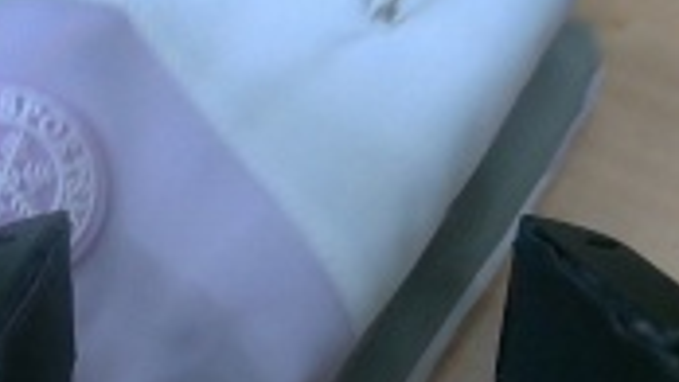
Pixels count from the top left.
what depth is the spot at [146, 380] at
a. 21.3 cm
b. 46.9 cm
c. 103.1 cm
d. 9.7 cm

d

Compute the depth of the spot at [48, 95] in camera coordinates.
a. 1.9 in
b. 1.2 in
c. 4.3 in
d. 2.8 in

c

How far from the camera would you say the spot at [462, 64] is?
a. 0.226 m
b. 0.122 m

b

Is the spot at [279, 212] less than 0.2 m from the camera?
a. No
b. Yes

b

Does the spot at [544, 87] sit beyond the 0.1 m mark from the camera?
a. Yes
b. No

a

